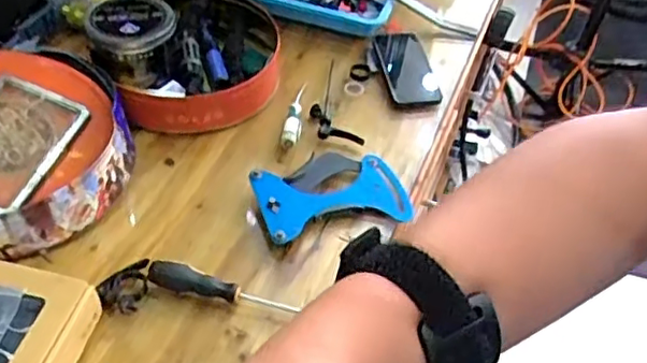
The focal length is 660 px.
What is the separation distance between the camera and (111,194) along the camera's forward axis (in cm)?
81.9

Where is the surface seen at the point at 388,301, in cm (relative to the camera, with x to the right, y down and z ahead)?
(2.3, 4.2, 23.2)

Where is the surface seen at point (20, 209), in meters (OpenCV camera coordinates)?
(-0.336, 0.032, 0.737)

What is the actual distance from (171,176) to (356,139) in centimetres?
26.3

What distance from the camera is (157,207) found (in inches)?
33.86

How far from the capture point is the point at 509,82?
221.1 cm

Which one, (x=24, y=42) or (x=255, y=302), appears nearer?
(x=255, y=302)

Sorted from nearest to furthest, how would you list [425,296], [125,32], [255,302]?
[425,296], [255,302], [125,32]

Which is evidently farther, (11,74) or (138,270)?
(11,74)

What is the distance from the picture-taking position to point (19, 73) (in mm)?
841

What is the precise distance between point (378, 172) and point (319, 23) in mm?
352

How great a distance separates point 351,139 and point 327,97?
94mm

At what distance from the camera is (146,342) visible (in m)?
0.717

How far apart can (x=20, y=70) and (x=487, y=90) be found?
1.543 metres

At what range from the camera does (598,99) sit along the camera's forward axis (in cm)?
232.5

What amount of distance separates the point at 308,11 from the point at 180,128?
0.335m

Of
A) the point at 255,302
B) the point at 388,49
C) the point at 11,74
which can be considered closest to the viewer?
the point at 255,302

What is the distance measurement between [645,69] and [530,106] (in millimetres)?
617

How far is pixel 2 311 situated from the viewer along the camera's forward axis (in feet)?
2.155

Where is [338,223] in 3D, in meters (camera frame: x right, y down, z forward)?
(0.019, 0.054, 0.838)

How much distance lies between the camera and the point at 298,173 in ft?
2.893

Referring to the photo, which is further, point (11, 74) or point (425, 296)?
point (11, 74)

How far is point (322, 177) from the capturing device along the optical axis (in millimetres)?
881
